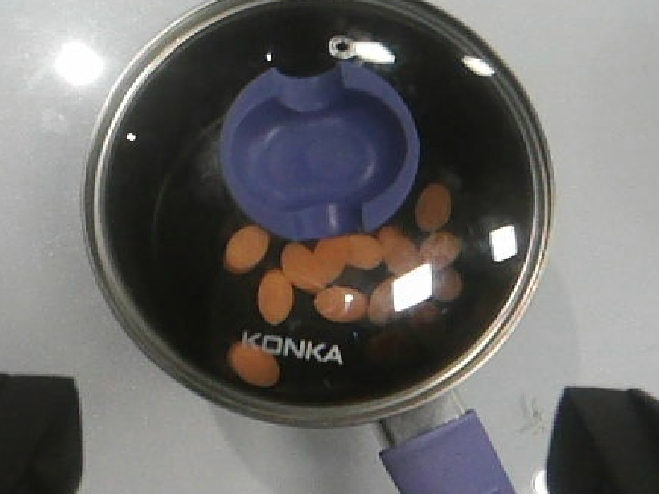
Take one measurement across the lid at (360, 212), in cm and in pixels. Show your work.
True size ≈ 16.6 cm
Edges: (97, 139), (539, 263)
Size in pixels = √((539 − 97)² + (263 − 139)²) = 459 px
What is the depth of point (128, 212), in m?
0.276
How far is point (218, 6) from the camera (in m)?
0.281
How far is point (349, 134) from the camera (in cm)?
22.8
